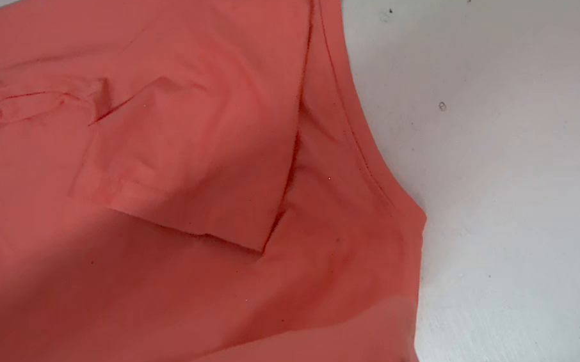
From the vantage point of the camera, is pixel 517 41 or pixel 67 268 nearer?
pixel 517 41

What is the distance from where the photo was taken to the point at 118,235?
319 mm

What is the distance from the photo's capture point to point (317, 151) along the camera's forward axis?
0.958ft

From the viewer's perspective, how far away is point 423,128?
27.6 cm

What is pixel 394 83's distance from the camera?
28.2cm

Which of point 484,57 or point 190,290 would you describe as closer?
point 484,57

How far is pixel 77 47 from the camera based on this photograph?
33.0 centimetres

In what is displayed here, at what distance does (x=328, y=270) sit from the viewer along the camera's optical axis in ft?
0.935

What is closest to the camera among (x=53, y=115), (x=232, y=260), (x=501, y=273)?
(x=501, y=273)

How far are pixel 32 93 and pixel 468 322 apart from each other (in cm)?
32.8

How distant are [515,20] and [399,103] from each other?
9.7 centimetres

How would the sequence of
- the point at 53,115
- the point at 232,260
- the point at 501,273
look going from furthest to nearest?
the point at 53,115, the point at 232,260, the point at 501,273

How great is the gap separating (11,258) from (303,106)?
217 mm

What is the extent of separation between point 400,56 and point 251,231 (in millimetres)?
148

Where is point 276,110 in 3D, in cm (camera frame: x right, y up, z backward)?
(-0.7, 4.5, -29.3)

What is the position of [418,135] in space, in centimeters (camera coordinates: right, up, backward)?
(8.6, 2.8, -27.6)

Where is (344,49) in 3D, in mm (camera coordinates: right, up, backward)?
(38, 85, -290)

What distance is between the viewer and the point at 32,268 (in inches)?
13.02

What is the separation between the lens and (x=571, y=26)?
0.835 ft

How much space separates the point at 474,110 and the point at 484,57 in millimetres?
36

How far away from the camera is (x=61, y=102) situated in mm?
331

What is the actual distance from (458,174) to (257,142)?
135 millimetres

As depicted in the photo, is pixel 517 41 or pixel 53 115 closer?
pixel 517 41
